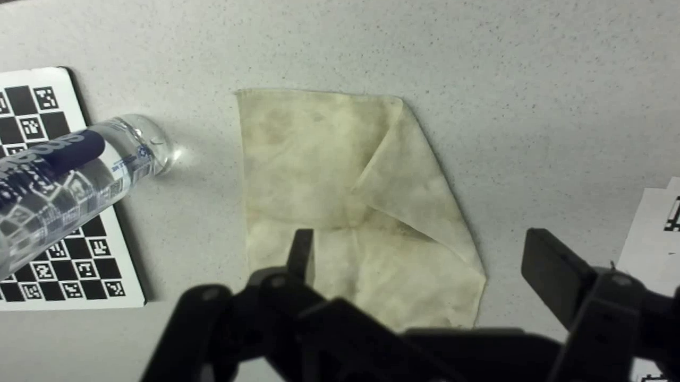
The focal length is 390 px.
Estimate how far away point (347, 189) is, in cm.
42.9
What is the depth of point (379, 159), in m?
0.406
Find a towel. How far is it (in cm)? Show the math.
Pixel: (340, 197)
Endpoints: (244, 213), (458, 204)
Size in pixels = sqrt((458 - 244)^2 + (213 - 204)^2) = 214 px
True size: about 24.1 cm
Distance from the camera = focal length * true size / size in pixels = 390 * 24.1 / 214 = 43.9 cm
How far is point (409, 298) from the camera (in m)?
0.480
